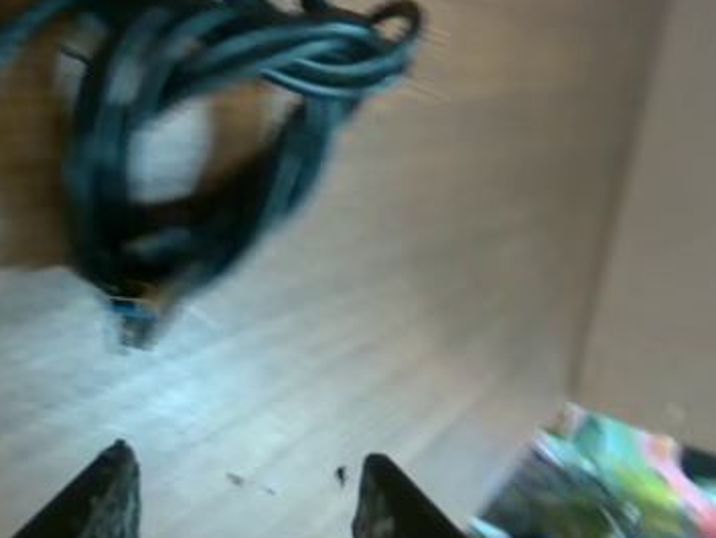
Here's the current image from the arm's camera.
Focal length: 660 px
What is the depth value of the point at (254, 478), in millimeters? Close to 296 millimeters.
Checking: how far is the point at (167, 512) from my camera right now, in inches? It's about 9.8 inches away.
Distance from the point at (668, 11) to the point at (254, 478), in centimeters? Around 65.5 centimeters.
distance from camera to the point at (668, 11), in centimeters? About 71.1 centimeters from the camera.
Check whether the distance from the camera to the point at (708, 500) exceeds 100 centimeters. Yes
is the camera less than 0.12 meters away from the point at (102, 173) No
